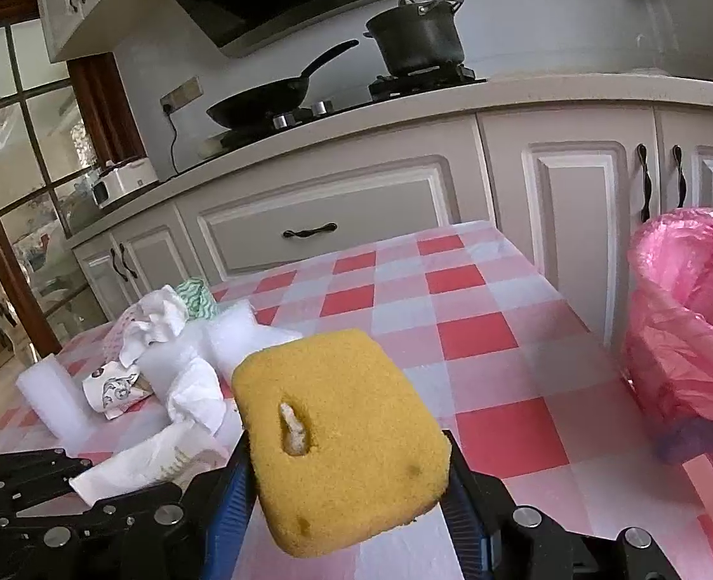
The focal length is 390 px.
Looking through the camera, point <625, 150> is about 0.475 m away.
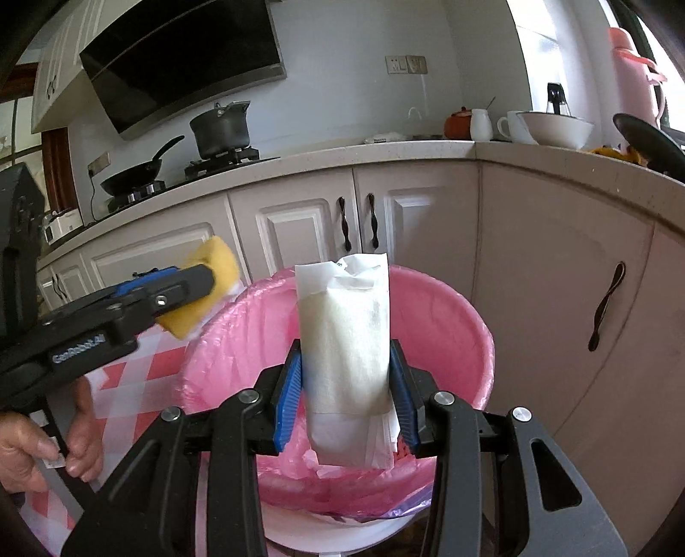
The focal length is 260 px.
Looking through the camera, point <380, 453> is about 0.101 m away.
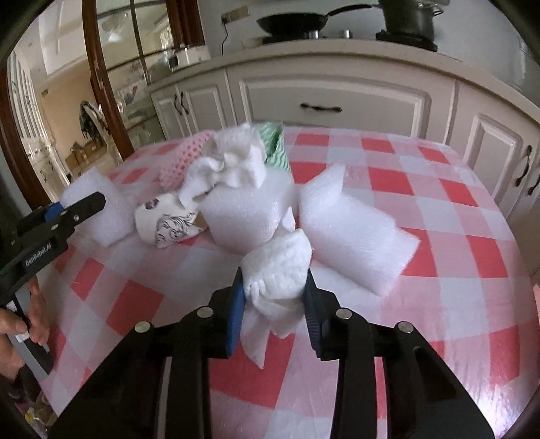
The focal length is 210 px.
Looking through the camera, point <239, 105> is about 0.700 m away.
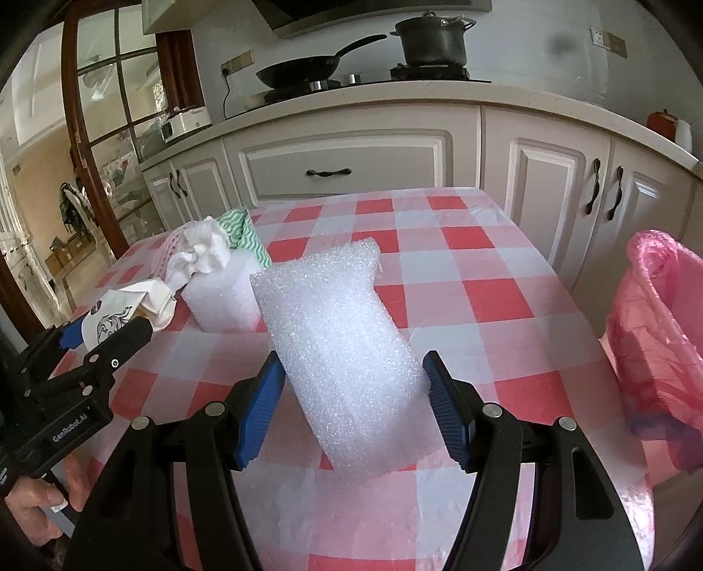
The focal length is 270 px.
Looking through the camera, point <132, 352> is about 0.121 m away.
